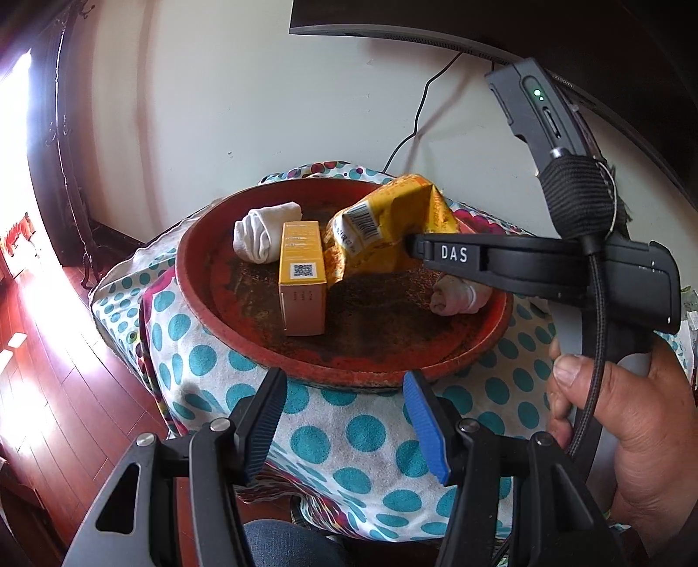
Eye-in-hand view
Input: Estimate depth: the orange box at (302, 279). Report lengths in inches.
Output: 6.5 inches
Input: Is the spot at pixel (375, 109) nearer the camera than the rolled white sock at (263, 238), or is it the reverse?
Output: the rolled white sock at (263, 238)
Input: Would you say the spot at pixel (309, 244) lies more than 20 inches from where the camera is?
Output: no
